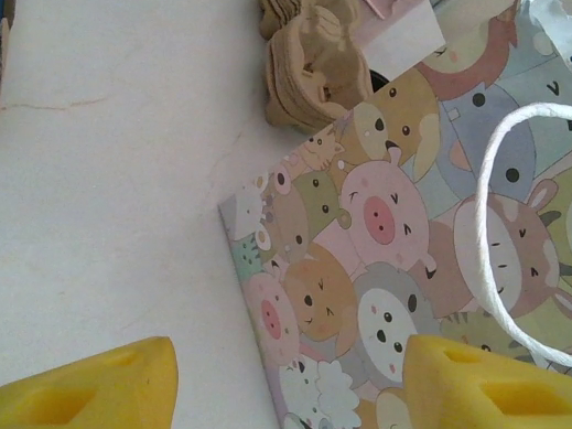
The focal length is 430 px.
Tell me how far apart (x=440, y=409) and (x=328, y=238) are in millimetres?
191

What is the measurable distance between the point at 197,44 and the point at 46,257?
0.790ft

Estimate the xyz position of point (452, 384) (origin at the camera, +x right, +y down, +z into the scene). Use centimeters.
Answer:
(2.7, 2.7, 7.0)

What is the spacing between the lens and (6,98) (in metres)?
0.285

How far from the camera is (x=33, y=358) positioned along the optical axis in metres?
0.253

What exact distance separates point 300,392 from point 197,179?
0.182 m

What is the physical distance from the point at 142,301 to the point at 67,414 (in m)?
0.238

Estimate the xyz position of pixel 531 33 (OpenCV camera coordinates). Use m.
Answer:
(0.095, -0.070, 0.163)

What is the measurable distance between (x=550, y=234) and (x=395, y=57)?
52.6 centimetres

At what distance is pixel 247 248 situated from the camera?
1.088ft

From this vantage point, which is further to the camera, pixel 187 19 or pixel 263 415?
pixel 187 19

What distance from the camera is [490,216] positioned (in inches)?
7.36

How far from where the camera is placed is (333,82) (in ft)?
1.456

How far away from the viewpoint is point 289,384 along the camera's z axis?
314mm

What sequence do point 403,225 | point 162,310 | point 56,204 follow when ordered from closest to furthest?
point 403,225 → point 56,204 → point 162,310

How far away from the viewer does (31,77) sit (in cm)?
29.9

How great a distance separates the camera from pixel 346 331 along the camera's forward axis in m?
0.264

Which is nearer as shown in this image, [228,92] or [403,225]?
[403,225]

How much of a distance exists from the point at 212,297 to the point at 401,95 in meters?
0.207

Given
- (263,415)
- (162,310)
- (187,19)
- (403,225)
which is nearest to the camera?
(403,225)

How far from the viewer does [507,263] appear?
184mm

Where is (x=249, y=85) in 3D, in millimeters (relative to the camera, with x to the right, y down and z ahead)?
(-37, -130, 430)

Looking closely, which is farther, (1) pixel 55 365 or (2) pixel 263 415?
(2) pixel 263 415
